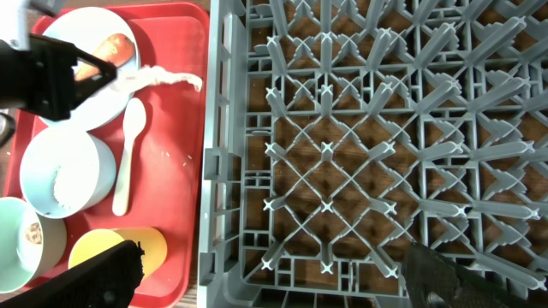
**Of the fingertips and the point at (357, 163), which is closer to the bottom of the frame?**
The fingertips.

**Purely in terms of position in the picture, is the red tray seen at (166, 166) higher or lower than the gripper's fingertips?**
Higher.

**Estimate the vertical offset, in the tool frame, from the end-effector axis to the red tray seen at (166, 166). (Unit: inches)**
down 3.9

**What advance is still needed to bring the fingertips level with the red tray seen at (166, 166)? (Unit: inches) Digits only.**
10.1

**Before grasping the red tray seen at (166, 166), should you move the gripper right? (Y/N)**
N.

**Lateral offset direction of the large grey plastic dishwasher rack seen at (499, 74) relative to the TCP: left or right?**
right

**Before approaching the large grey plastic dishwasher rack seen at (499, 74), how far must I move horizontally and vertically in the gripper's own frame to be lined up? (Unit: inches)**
right 9.6 and up 1.0

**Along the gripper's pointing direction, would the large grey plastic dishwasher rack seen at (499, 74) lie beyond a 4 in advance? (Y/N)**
Y.

